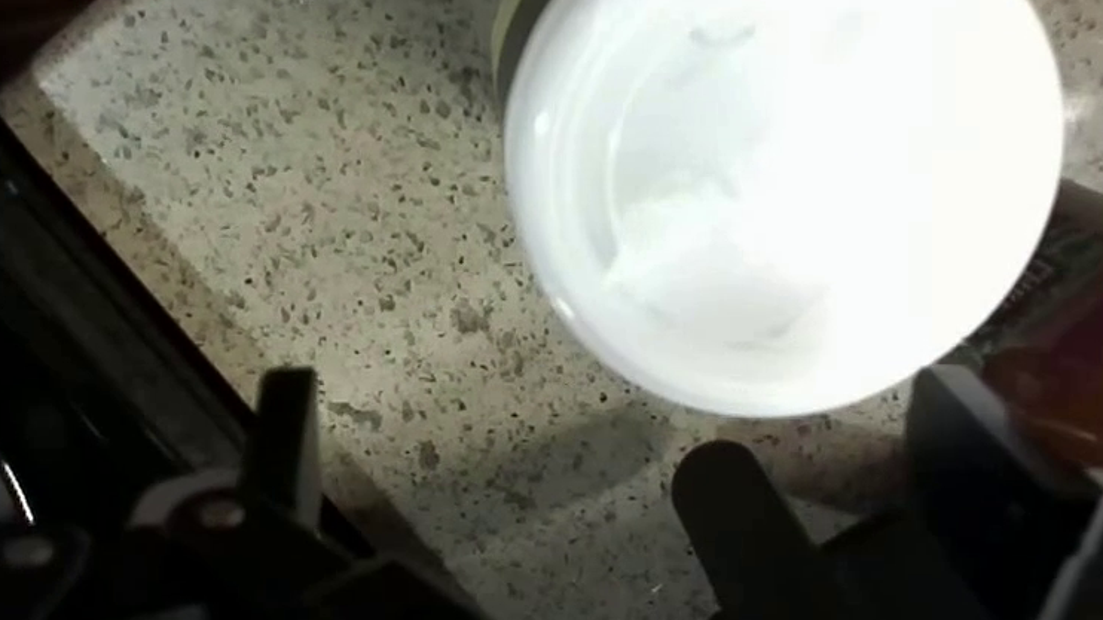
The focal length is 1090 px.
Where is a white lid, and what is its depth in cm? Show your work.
Position in the image: (788, 91)
Edge pixels: (509, 187), (1061, 113)
Span in the image = √((1061 - 509)² + (187 - 113)²) = 557 px
Real span ≈ 8.8 cm
Distance = focal length · real span / span in the image = 1090 · 8.8 / 557 = 17.2 cm
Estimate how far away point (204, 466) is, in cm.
36.4
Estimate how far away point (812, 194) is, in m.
0.178
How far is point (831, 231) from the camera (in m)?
0.180
